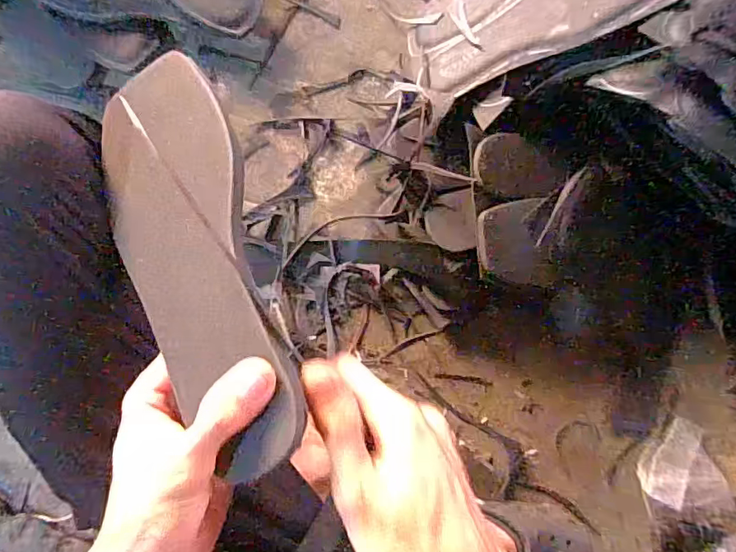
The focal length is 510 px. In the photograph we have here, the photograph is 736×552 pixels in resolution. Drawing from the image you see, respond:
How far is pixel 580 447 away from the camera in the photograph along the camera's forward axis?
0.67 m

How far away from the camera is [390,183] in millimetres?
637

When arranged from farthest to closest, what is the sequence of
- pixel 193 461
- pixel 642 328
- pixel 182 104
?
pixel 642 328, pixel 182 104, pixel 193 461

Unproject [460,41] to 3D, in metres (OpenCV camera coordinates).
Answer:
(0.104, -0.269, 0.585)

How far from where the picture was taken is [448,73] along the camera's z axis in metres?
0.59

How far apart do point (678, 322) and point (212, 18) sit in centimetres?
68.8

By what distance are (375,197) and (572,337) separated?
0.30m

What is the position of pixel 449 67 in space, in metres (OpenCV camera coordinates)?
(0.092, -0.241, 0.588)

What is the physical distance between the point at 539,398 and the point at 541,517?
5.32 inches

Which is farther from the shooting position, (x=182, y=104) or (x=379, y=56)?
(x=379, y=56)

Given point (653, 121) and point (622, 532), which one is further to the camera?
point (622, 532)

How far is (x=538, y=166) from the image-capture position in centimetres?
57.4

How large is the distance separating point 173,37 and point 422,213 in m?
0.40

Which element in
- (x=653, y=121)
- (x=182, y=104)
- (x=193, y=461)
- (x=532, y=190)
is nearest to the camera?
(x=193, y=461)

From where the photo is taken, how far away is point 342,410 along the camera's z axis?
264 millimetres

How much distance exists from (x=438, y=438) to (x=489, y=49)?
0.45 metres

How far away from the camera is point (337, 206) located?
64.4 centimetres

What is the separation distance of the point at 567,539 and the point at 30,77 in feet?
2.90

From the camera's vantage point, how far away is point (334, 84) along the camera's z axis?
2.150ft

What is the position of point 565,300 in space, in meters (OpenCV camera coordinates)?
(0.230, 0.028, 0.623)

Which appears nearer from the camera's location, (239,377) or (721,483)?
(239,377)

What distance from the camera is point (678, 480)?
0.67 meters

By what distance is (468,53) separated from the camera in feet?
1.90
